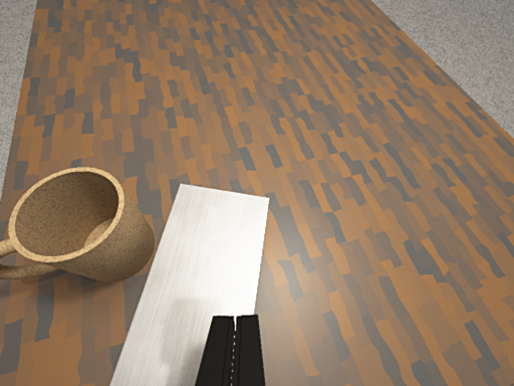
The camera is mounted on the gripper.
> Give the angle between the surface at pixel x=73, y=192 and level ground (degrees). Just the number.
89
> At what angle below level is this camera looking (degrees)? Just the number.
60
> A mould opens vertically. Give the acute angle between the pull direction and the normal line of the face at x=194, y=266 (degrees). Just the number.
0
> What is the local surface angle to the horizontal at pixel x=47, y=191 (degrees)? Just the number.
90
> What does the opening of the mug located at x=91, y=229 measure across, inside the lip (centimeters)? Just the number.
6.3
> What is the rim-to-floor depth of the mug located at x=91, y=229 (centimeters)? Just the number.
7.8
